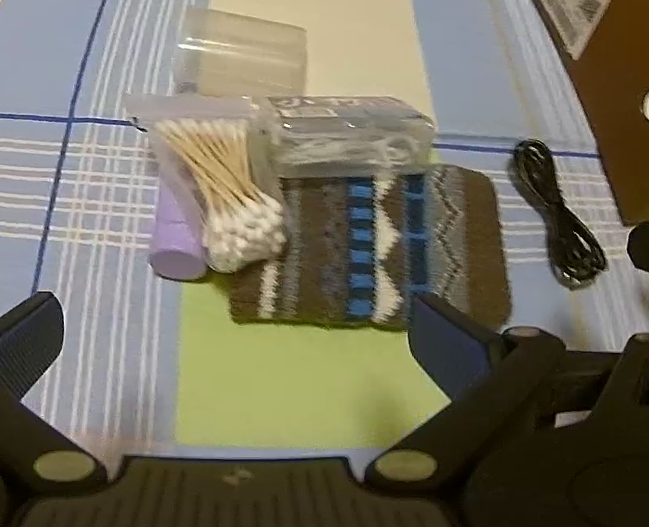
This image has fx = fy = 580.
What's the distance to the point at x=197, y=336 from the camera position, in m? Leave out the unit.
0.269
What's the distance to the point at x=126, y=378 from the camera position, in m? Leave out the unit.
0.254
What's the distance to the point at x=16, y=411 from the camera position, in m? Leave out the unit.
0.070
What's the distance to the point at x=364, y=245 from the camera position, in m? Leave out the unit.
0.284
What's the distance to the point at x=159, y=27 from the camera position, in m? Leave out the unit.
0.340
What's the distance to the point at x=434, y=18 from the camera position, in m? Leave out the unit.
0.392
